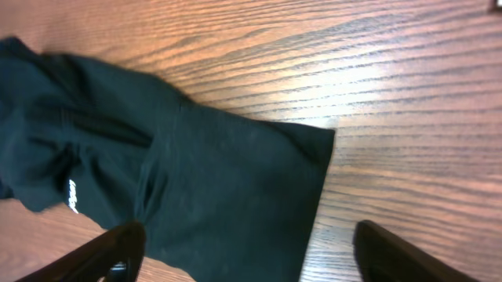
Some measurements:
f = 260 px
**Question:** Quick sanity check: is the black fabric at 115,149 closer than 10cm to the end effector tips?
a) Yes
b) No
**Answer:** b

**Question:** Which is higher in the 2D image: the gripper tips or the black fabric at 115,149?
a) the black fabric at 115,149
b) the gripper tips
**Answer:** a

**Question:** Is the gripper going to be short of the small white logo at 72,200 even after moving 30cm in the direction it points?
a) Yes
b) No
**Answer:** b

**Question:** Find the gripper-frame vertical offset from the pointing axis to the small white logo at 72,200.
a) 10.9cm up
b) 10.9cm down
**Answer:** b

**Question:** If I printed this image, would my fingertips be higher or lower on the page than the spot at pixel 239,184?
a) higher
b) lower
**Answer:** b

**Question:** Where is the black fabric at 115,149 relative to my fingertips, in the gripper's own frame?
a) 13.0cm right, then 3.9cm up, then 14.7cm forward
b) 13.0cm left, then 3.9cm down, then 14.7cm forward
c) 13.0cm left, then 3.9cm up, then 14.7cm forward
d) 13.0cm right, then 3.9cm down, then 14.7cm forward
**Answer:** b

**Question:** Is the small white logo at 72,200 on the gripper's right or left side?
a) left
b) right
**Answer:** a

